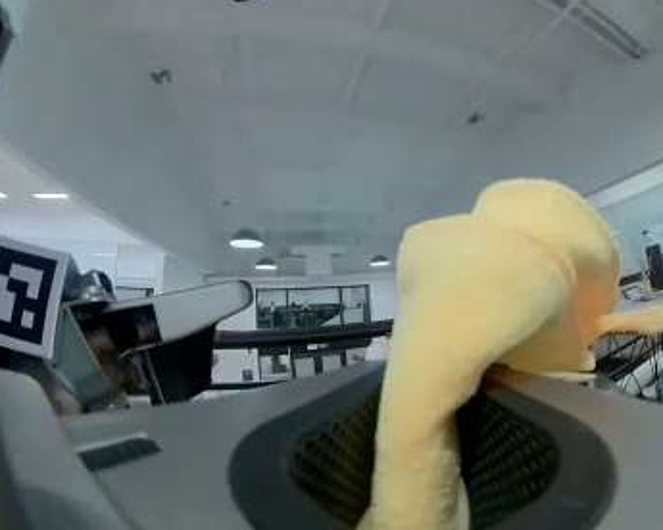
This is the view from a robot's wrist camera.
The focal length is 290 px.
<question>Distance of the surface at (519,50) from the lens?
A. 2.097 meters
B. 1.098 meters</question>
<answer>A. 2.097 meters</answer>
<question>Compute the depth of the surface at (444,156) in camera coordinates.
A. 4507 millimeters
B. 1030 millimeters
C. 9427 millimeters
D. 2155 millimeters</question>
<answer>A. 4507 millimeters</answer>
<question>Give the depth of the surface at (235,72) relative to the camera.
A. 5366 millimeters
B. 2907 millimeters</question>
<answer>B. 2907 millimeters</answer>
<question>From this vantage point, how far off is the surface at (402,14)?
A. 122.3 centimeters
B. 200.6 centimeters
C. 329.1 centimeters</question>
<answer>B. 200.6 centimeters</answer>
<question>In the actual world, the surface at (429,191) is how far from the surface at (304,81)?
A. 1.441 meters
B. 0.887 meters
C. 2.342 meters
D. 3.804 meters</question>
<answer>D. 3.804 meters</answer>
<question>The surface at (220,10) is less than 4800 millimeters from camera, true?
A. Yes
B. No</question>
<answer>A. Yes</answer>
